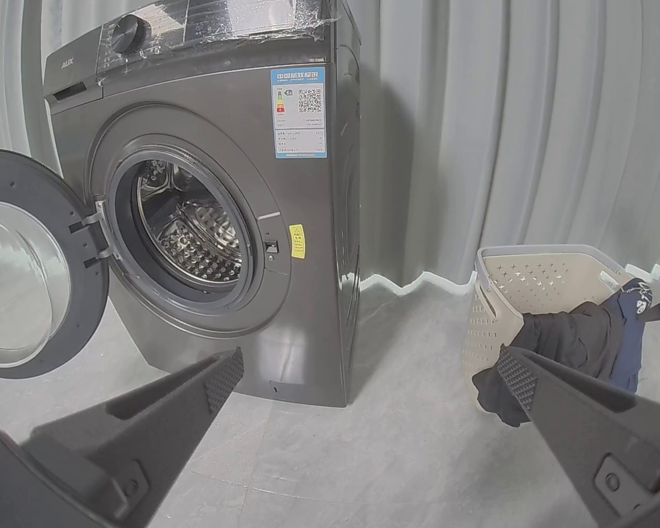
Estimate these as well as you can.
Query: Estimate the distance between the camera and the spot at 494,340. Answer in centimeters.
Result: 49.5 cm
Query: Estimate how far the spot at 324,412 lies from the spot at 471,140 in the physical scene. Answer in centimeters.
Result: 89.7 cm
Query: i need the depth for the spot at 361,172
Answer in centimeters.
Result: 82.5 cm
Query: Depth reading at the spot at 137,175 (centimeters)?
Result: 46.9 cm
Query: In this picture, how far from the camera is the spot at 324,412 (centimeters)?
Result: 66.9 cm
